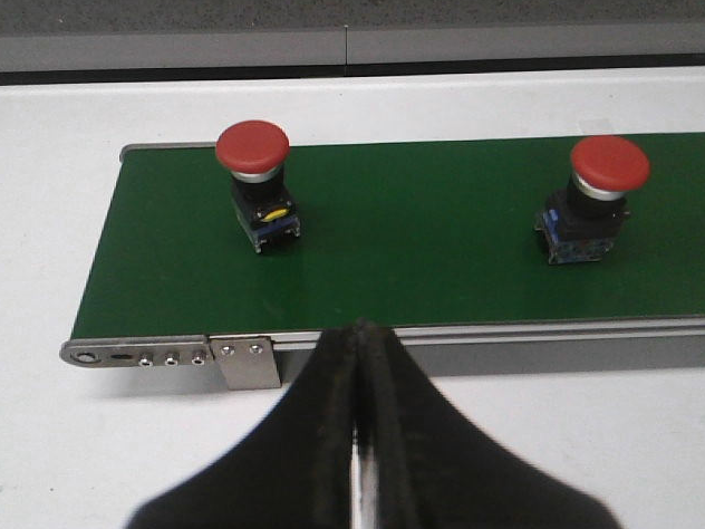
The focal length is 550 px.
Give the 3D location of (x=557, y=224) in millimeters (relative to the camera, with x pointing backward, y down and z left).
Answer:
(-306, -22, -114)

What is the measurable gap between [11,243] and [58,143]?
109 mm

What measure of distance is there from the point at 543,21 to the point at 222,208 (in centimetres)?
34.9

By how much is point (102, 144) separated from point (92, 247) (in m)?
0.113

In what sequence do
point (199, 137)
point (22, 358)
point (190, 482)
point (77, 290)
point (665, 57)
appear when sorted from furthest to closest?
1. point (665, 57)
2. point (199, 137)
3. point (77, 290)
4. point (22, 358)
5. point (190, 482)

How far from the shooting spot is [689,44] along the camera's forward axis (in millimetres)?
518

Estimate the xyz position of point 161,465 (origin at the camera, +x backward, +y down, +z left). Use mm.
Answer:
(-331, 118, 113)

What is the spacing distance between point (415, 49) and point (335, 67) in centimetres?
8.1

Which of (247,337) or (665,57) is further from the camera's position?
(665,57)

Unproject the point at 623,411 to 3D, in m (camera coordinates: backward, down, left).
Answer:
(-0.348, 0.091, -0.169)

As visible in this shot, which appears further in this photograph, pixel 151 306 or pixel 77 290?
pixel 77 290

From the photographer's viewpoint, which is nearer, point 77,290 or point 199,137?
point 77,290

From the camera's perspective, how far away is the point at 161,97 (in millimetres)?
518

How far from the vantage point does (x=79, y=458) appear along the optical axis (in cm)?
33.4

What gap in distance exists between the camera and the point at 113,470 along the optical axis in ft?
1.081

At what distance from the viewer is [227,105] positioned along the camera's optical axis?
512 millimetres

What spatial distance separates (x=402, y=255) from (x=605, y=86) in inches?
13.06

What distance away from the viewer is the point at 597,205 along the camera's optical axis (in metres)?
0.286

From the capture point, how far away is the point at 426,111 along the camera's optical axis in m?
0.506

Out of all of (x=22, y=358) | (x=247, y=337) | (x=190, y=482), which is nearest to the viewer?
(x=190, y=482)

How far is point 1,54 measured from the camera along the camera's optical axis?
1.658ft

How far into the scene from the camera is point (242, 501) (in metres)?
0.062

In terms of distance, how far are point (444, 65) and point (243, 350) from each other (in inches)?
14.52
